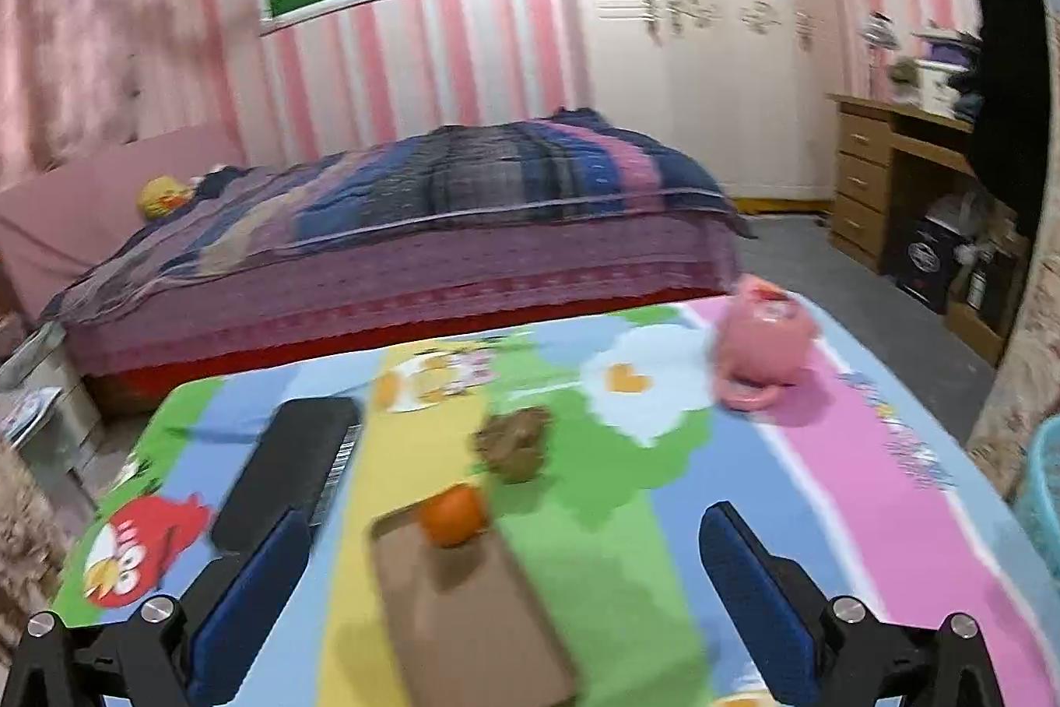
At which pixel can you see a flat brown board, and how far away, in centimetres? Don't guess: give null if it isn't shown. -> <479, 644>, 21.0 centimetres
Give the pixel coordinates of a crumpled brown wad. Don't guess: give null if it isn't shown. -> <514, 443>
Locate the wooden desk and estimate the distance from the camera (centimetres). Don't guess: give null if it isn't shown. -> <891, 177>, 132.7 centimetres
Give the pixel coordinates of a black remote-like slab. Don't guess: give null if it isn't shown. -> <296, 473>
